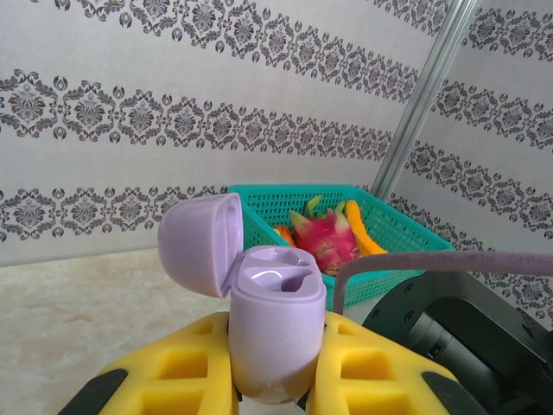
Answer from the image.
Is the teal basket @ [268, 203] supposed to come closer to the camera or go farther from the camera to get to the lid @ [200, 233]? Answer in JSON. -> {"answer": "closer"}
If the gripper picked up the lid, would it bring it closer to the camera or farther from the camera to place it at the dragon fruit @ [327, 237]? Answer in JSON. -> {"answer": "farther"}
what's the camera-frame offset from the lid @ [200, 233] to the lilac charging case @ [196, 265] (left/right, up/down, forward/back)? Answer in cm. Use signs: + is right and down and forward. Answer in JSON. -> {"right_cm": -0.1, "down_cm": 0.8, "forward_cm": 0.1}
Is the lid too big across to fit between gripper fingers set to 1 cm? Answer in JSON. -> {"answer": true}
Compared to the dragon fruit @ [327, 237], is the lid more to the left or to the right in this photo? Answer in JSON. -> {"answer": "left"}
